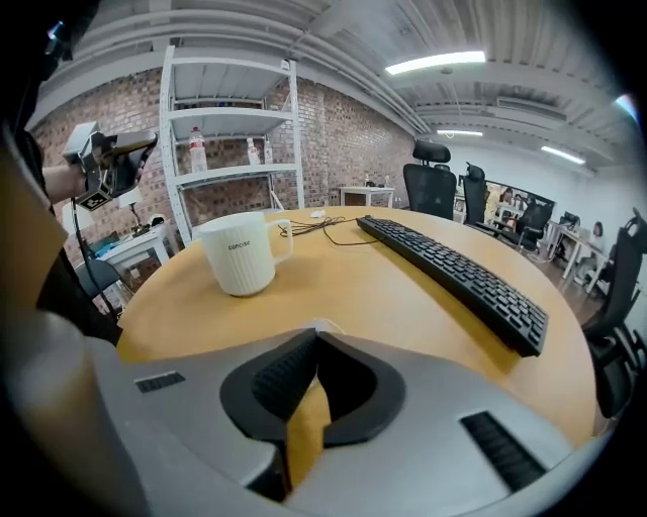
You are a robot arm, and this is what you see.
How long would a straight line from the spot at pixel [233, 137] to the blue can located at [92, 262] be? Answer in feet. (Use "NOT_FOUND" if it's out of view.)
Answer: NOT_FOUND
